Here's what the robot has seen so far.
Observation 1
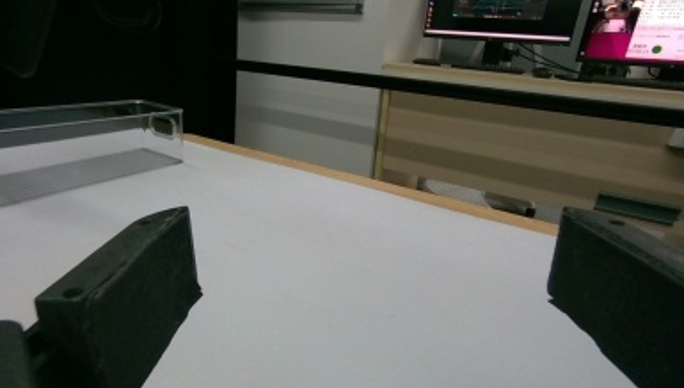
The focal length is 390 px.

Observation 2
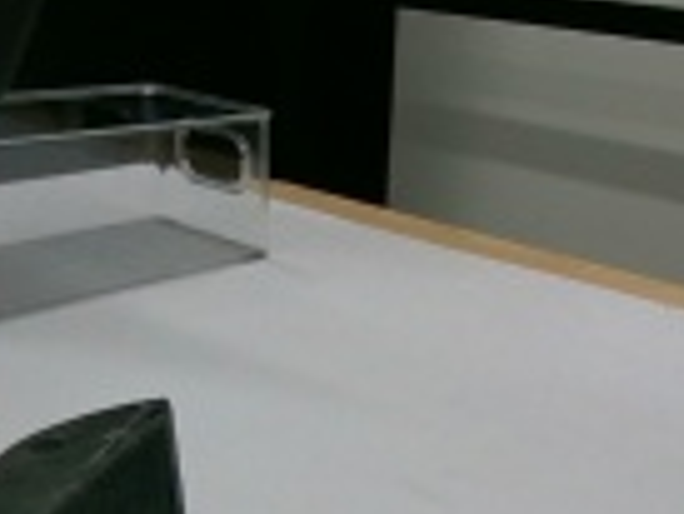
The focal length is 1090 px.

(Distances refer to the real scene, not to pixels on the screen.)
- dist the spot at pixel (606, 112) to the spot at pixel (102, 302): 51.7 inches
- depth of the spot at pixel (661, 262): 65.8 inches
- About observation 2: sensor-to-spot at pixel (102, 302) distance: 20.2 inches
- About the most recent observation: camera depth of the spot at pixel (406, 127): 79.1 inches
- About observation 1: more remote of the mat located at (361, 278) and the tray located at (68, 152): the tray
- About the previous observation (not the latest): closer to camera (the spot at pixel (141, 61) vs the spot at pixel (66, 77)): the spot at pixel (66, 77)
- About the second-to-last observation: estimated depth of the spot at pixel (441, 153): 60.4 inches
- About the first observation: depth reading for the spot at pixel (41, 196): 15.5 inches
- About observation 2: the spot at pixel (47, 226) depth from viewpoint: 19.4 inches
